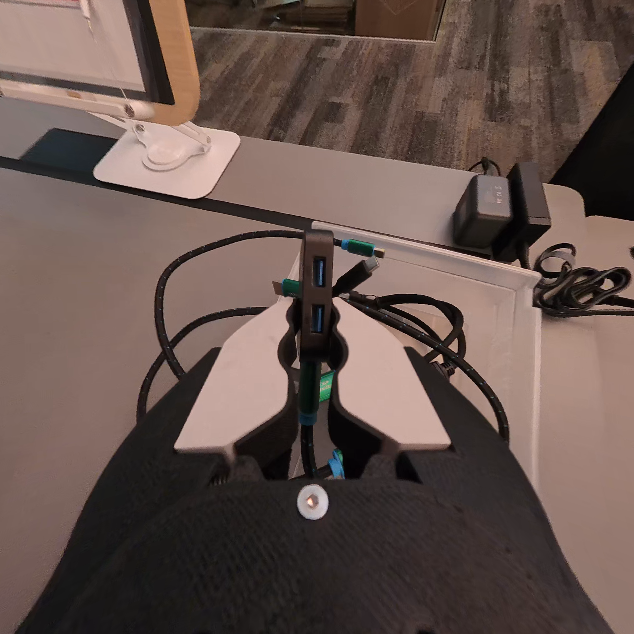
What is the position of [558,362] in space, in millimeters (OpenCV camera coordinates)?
(275, 52, 303)

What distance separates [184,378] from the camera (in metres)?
0.082

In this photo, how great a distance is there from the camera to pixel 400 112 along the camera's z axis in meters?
1.619

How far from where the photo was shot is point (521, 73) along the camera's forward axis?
1.706 metres

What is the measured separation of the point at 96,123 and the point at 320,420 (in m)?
0.700

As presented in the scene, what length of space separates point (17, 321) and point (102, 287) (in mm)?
113

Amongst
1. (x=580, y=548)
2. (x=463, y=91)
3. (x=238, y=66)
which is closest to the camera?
(x=580, y=548)

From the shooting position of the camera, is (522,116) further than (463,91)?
No

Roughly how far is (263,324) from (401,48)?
272.4 centimetres

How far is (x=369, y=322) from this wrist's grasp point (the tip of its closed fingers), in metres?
0.045

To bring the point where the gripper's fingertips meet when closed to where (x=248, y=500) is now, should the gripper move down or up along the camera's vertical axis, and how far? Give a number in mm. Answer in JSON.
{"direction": "down", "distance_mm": 42}

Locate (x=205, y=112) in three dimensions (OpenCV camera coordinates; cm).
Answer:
(-72.9, -133.5, 173.9)

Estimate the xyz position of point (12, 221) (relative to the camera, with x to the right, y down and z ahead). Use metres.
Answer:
(-0.494, -0.155, 0.431)

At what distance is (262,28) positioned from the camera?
85.11 inches

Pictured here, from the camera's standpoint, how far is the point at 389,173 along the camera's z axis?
43.1 cm

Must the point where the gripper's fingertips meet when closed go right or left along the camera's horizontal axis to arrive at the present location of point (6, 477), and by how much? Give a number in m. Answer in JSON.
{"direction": "left", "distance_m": 0.329}

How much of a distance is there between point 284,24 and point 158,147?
265.3cm

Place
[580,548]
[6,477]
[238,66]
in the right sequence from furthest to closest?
[238,66]
[6,477]
[580,548]

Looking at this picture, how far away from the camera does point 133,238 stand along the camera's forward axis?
0.405 meters

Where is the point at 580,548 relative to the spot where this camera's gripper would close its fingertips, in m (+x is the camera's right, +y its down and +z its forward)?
(0.237, 0.214, 0.093)

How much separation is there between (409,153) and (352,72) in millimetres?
892

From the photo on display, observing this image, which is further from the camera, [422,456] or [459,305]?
[459,305]

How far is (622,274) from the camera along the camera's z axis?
0.312m

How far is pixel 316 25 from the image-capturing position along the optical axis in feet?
6.790

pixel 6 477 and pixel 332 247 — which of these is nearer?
pixel 332 247

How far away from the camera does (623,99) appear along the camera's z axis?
39.4 centimetres

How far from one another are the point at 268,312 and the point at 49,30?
1.401 feet
